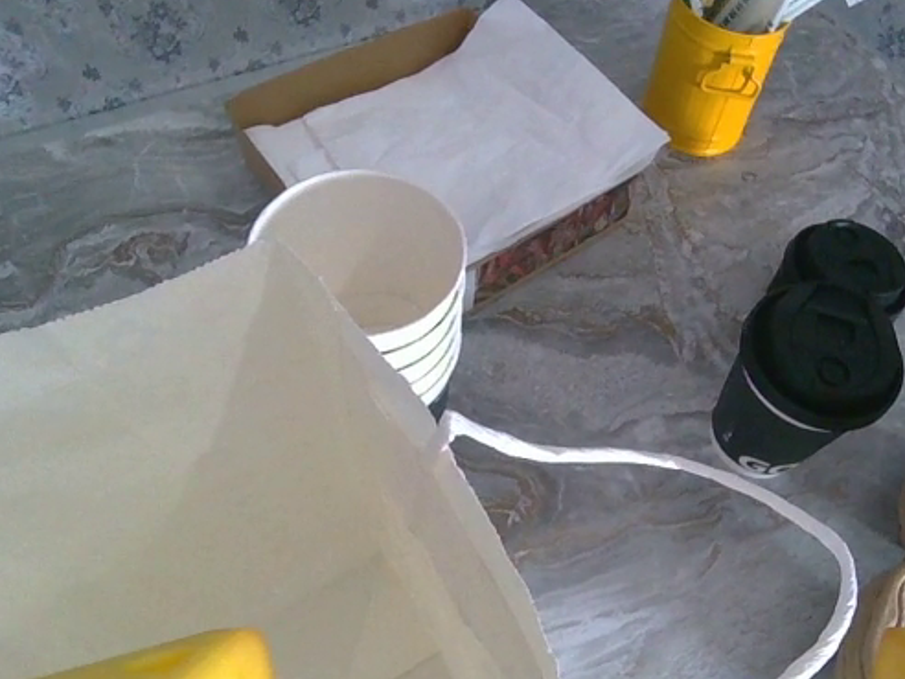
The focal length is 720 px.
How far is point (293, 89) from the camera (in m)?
0.523
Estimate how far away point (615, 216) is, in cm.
53.9
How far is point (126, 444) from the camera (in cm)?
20.4
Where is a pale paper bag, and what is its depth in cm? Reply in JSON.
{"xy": [197, 455], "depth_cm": 22.9}
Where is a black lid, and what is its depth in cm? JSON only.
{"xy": [819, 348], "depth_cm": 37.4}
